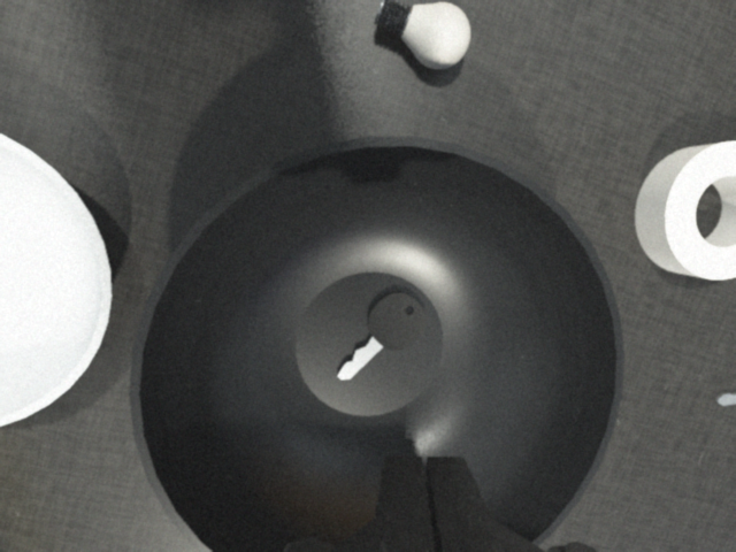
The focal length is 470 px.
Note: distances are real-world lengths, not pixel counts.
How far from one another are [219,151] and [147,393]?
99mm

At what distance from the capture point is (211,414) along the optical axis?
18.3 cm

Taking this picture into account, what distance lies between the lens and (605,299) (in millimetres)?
164

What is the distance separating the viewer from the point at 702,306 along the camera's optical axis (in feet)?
0.775

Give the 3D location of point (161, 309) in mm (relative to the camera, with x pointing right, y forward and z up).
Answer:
(-65, 148, -11)

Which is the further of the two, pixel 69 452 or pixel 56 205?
pixel 69 452

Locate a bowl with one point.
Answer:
(300,311)

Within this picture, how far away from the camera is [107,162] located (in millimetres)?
188

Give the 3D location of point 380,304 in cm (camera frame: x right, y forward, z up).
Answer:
(0.5, 20.5, -1.2)

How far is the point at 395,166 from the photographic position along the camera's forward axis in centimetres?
16.5

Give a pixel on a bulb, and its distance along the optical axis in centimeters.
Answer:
(428, 30), 17.7 centimeters

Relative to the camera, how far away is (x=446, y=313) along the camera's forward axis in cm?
21.3

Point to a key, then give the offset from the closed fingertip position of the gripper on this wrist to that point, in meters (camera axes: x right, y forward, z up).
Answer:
(388,329), offset (-0.003, 0.106, 0.022)

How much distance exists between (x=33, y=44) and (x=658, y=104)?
263 millimetres

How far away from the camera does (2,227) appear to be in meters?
0.182

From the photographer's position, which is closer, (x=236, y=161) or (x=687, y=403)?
(x=236, y=161)

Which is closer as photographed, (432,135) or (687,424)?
(432,135)

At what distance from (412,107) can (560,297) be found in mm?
100

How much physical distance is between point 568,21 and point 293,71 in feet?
0.399

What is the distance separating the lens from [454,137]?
0.675ft
